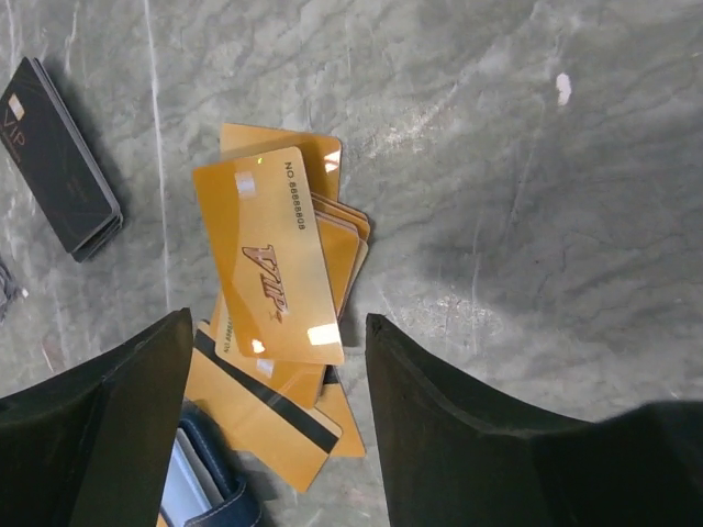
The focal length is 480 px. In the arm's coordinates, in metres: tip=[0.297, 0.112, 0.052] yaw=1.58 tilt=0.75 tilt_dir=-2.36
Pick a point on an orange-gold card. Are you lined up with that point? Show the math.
Orange-gold card: pixel (252, 189)
Going straight down, the gripper lands at: (332, 283)
Gap right in the image ≈ -0.035 m
Gap up in the image ≈ 0.031 m
Image right, in the arm's axes = (cos(yaw), sin(yaw)) = (cos(1.58), sin(1.58)) = (-0.009, 1.000)
Image up, in the arm's axes = (-sin(yaw), cos(yaw)) = (-1.000, -0.009)
Move = gap right × image right + gap up × image up = -0.035 × (-0.009, 1.000) + 0.031 × (-1.000, -0.009) = (-0.031, -0.035) m
Target = tip + move = (0.297, 0.112) + (-0.031, -0.035) = (0.266, 0.077) m
Length of the move = √((-0.031)² + (-0.035)²) = 0.047 m
Lined up (within 0.02 m)? 0.047 ≥ 0.02, so no
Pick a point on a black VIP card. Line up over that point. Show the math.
Black VIP card: pixel (31, 121)
Going straight down, the gripper lands at: (332, 283)
Gap right in the image ≈ -0.168 m
Gap up in the image ≈ 0.052 m
Image right, in the arm's axes = (cos(yaw), sin(yaw)) = (cos(1.58), sin(1.58)) = (-0.009, 1.000)
Image up, in the arm's axes = (-sin(yaw), cos(yaw)) = (-1.000, -0.009)
Move = gap right × image right + gap up × image up = -0.168 × (-0.009, 1.000) + 0.052 × (-1.000, -0.009) = (-0.050, -0.168) m
Target = tip + move = (0.297, 0.112) + (-0.050, -0.168) = (0.247, -0.056) m
Length of the move = √((-0.050)² + (-0.168)²) = 0.175 m
Lined up to begin with (within 0.02 m)? 0.175 ≥ 0.02, so no
